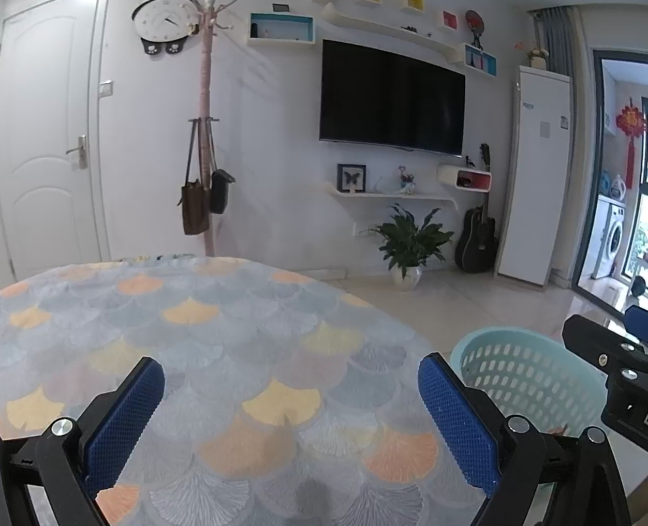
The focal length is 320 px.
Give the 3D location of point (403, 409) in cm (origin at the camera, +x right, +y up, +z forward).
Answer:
(6.1, -10.7, 21.3)

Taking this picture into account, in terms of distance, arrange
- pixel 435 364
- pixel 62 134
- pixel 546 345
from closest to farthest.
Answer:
1. pixel 435 364
2. pixel 546 345
3. pixel 62 134

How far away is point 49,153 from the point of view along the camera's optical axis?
4.102ft

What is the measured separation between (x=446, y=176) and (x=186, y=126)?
167.9cm

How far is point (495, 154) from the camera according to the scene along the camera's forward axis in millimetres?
2164

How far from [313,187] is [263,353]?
1.672 meters

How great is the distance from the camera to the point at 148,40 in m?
1.213

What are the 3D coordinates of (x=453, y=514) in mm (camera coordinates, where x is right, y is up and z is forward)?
(80, -143, 129)

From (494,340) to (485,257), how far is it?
7.070 feet

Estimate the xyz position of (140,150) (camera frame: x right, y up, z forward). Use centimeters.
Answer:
(-98.9, 62.8, 145.1)

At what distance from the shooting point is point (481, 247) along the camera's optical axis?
2286mm

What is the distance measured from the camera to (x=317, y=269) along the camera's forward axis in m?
2.049

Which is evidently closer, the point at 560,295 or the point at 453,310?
the point at 453,310

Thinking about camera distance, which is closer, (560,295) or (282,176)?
(282,176)

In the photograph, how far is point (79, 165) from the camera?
4.434ft

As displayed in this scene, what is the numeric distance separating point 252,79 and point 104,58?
88.9cm

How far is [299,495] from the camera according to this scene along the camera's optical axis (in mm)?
142

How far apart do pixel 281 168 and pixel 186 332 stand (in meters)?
1.598

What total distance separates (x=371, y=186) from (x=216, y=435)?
191.1cm

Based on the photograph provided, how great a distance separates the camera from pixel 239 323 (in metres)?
0.294

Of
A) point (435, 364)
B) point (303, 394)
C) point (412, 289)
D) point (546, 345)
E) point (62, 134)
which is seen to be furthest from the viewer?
point (412, 289)

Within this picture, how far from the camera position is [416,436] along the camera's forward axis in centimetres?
18.8

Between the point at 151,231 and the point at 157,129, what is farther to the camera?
the point at 151,231
